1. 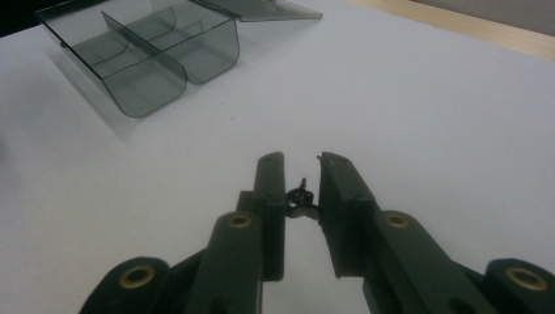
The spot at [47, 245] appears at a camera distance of 17 centimetres.
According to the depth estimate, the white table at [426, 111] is 23 centimetres from the camera.
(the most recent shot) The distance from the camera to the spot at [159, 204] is 19 centimetres.
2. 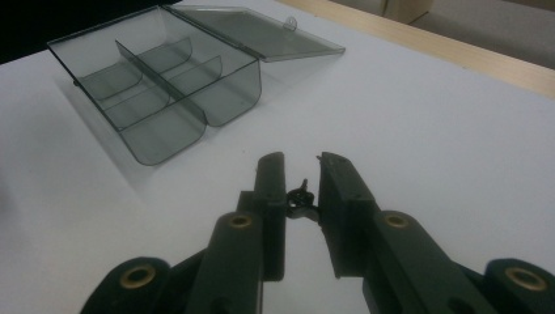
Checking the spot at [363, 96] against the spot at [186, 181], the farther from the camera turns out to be the spot at [363, 96].
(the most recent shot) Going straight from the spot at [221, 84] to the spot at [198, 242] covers 12 centimetres.
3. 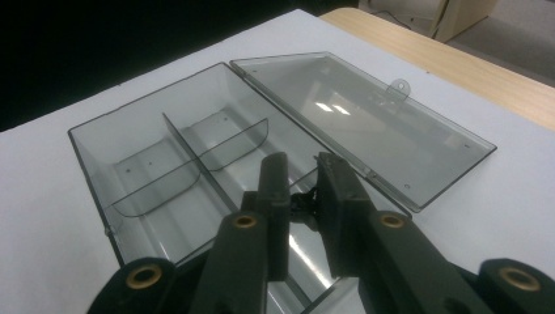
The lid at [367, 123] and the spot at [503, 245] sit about 12 centimetres from each other.
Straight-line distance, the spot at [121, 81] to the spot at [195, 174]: 17 centimetres.
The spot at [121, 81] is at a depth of 30 centimetres.
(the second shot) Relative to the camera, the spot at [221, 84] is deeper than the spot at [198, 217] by 3 centimetres.
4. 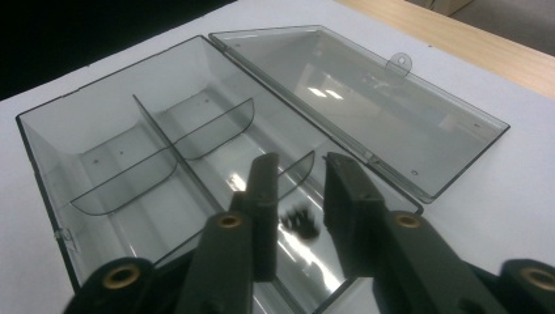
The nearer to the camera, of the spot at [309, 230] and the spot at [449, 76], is the spot at [309, 230].
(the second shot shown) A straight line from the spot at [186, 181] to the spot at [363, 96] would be 18 centimetres long.
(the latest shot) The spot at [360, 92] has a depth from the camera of 22 centimetres.
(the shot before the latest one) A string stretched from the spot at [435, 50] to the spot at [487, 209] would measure 24 centimetres.
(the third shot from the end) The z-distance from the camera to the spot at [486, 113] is 25 centimetres.
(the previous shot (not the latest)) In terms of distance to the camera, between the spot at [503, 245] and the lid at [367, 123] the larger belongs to the lid at [367, 123].
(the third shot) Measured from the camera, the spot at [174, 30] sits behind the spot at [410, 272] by 32 centimetres.
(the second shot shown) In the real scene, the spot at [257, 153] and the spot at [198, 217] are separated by 7 centimetres, point to point.
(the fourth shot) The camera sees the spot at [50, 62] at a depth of 30 centimetres.
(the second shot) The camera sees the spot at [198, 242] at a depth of 18 centimetres.
